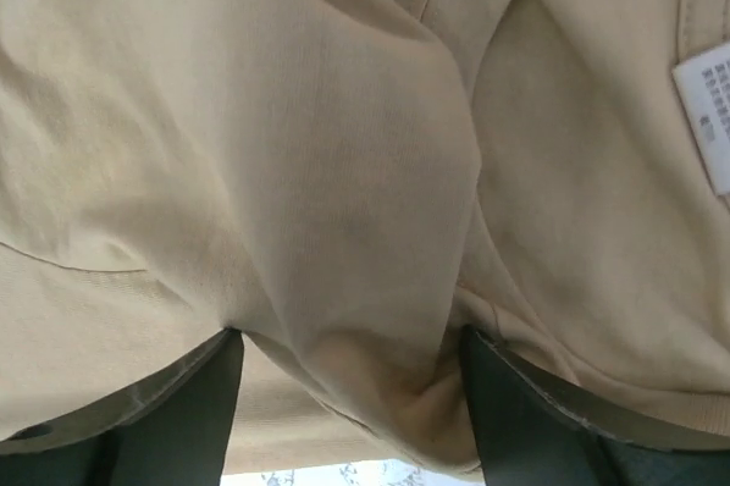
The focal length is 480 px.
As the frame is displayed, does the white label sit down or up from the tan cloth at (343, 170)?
up
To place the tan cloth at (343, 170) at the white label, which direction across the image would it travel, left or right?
right
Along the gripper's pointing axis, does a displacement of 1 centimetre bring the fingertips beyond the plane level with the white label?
nope
